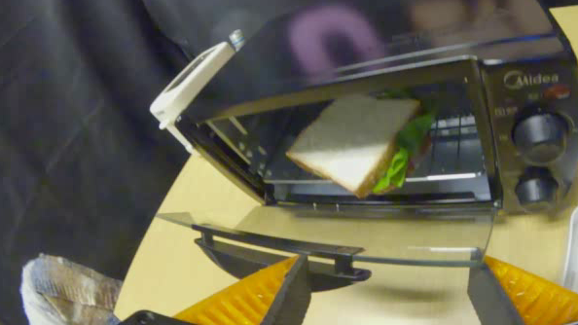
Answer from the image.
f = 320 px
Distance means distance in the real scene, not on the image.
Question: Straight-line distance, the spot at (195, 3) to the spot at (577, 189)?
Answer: 94 centimetres

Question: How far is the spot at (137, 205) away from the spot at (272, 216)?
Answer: 59 centimetres

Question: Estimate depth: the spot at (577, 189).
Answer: 21 centimetres

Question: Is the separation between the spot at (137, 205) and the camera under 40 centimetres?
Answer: Nope

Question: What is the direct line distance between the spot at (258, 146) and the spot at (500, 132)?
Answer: 26 centimetres

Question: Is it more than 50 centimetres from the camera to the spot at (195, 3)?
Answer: Yep

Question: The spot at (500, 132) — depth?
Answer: 16 centimetres

